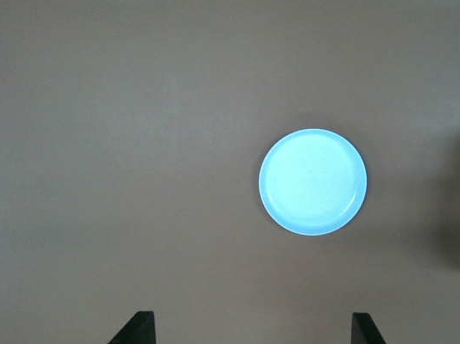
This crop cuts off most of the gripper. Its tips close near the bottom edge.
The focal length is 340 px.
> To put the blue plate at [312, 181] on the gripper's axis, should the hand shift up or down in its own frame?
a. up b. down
a
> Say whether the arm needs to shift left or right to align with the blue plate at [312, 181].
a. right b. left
a
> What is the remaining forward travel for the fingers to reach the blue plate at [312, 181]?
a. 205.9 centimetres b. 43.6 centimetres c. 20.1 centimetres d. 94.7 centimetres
b
